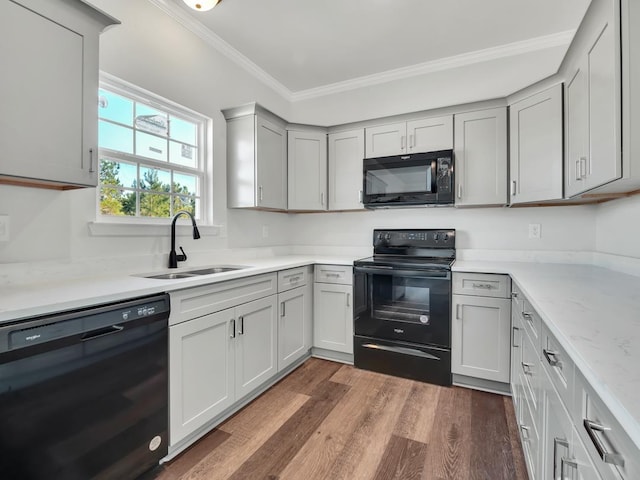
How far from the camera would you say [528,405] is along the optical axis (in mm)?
1414

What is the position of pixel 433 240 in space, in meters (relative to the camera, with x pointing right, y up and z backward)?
(1.05, 0.00, -2.93)

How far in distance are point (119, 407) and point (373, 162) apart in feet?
8.16

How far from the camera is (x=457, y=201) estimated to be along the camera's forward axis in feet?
8.70

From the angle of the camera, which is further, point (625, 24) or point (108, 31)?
point (108, 31)

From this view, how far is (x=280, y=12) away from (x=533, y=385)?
2.74 m

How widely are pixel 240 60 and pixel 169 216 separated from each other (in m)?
1.62

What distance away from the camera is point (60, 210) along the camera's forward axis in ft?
5.33

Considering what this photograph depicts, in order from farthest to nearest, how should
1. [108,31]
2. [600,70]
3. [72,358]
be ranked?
[108,31], [600,70], [72,358]

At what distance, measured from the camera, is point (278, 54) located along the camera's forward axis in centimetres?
287

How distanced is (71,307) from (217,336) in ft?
2.61

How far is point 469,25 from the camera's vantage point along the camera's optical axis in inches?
97.8

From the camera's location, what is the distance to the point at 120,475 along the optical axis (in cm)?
133

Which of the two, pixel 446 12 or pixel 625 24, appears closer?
pixel 625 24

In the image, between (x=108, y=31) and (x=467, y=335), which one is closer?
(x=108, y=31)

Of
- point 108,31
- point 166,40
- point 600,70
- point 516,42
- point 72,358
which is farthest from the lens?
point 516,42

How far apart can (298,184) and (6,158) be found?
2.16 metres

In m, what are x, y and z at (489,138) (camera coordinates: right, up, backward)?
(1.36, 0.81, -2.54)

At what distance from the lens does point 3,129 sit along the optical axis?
3.91ft

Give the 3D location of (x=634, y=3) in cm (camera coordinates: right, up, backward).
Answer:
(115, 87, -116)

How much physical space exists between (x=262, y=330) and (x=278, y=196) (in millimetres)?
1279

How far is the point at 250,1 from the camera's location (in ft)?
7.21

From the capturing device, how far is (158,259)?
212 centimetres
